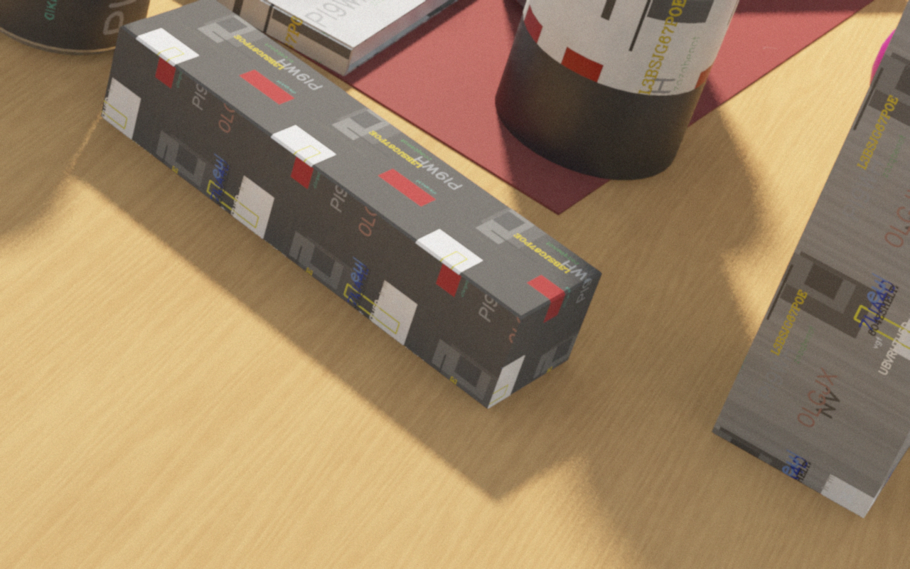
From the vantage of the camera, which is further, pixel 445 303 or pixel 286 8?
pixel 286 8

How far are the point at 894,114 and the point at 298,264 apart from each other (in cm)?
21.0

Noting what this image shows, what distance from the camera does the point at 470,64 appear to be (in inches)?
34.58

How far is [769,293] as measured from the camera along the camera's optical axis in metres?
0.807

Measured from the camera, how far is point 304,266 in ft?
2.421

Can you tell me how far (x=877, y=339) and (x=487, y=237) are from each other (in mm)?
130

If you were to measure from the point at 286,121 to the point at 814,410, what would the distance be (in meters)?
0.201

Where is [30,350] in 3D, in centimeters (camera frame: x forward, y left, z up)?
(66.9, 13.1, -2.0)

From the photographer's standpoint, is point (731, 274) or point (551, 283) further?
point (731, 274)

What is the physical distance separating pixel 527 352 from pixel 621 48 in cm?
15.1

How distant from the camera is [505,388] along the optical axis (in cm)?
70.8

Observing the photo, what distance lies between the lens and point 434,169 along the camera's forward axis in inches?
29.04

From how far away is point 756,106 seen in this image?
0.918 metres

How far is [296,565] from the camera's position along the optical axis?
24.69 inches

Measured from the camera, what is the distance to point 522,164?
82.9 centimetres

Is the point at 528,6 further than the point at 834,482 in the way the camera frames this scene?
Yes

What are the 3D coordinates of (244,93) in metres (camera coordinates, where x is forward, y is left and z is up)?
(0.743, 0.072, 0.065)
